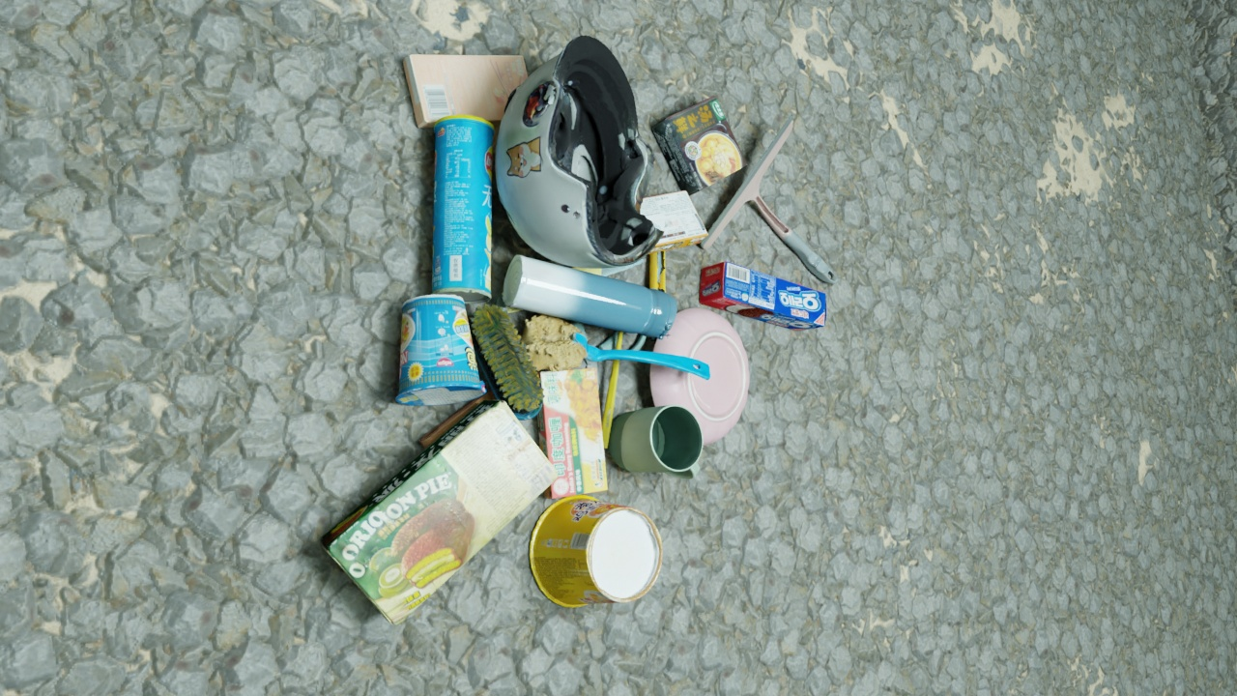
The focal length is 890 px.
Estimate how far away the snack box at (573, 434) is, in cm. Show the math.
Edge pixels: (565, 370), (578, 494)
Physical span ≈ 15.5 cm
Span in the image = √((578 - 565)² + (494 - 370)²) = 125 px
Depth = focal length · physical span / span in the image = 890 · 15.5 / 125 = 110.4 cm
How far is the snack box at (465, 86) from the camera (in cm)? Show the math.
Edge pixels: (405, 74), (527, 74)
Physical span ≈ 15.0 cm
Span in the image = 527 - 405 = 122 px
Depth = focal length · physical span / span in the image = 890 · 15.0 / 122 = 109.4 cm
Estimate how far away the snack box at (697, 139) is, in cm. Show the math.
Edge pixels: (682, 109), (716, 182)
Physical span ≈ 11.7 cm
Span in the image = √((716 - 682)² + (182 - 109)²) = 81 px
Depth = focal length · physical span / span in the image = 890 · 11.7 / 81 = 128.6 cm
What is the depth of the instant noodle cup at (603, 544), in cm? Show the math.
Edge pixels: (528, 550), (661, 550)
Physical span ≈ 16.0 cm
Span in the image = 661 - 528 = 133 px
Depth = focal length · physical span / span in the image = 890 · 16.0 / 133 = 107.1 cm
